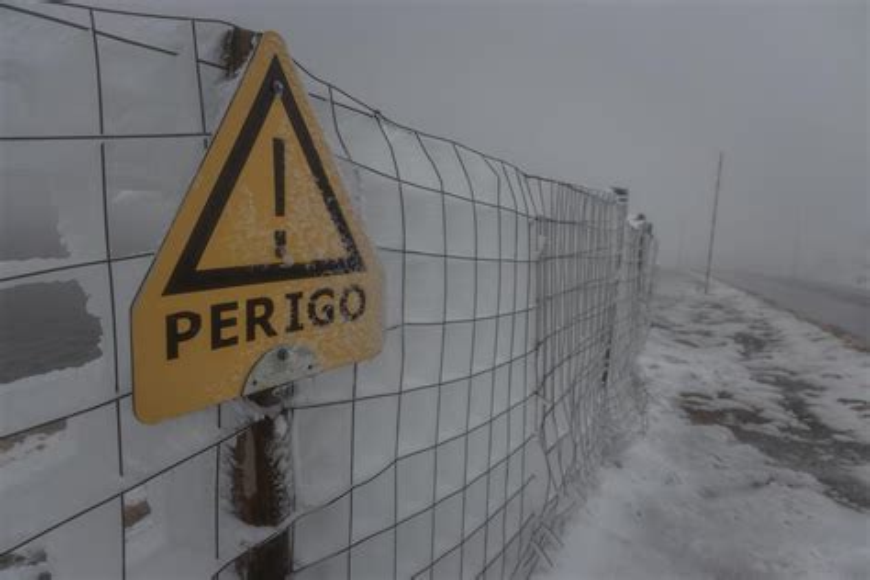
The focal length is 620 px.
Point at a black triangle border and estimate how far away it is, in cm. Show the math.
Pixel: (224, 191)
Endpoints: (235, 285), (278, 57)
Apparent size = sqrt((278 - 235)^2 + (285 - 57)^2) = 232 px
True size: about 20.0 cm
Depth = focal length * true size / apparent size = 620 * 20.0 / 232 = 53.4 cm
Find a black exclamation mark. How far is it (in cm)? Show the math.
Pixel: (279, 193)
Endpoints: (278, 140), (281, 257)
Apparent size = sqrt((281 - 278)^2 + (257 - 140)^2) = 117 px
True size: about 10.8 cm
Depth = focal length * true size / apparent size = 620 * 10.8 / 117 = 57.2 cm
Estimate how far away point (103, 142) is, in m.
0.537
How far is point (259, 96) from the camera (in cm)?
55.2
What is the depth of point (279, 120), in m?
0.567
